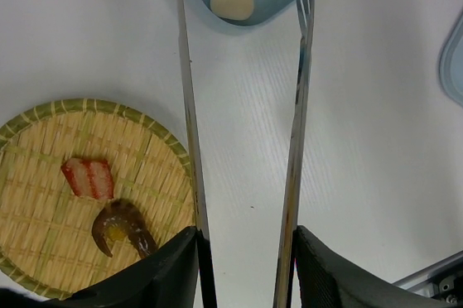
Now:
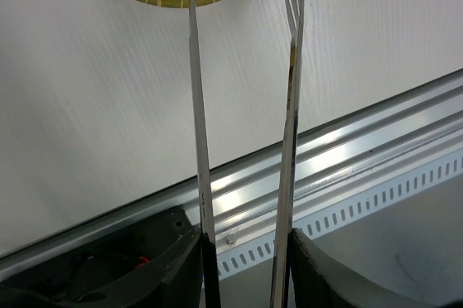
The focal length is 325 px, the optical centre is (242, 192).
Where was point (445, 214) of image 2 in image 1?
out of view
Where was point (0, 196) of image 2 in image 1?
out of view
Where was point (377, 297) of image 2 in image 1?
on the gripper
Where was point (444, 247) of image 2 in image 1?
out of view
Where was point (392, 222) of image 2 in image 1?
out of view
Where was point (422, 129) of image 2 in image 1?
out of view
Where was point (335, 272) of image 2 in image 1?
on the gripper
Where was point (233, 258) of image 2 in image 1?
out of view
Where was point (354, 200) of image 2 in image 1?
out of view
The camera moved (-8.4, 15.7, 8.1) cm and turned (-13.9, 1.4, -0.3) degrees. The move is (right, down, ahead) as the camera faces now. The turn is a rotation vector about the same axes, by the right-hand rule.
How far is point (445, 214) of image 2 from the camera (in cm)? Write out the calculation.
In image 1: out of view, so can't triangulate
Estimated depth ≈ 44.2 cm
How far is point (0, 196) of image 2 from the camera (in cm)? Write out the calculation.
In image 1: out of view, so can't triangulate
Estimated depth ≈ 27.6 cm
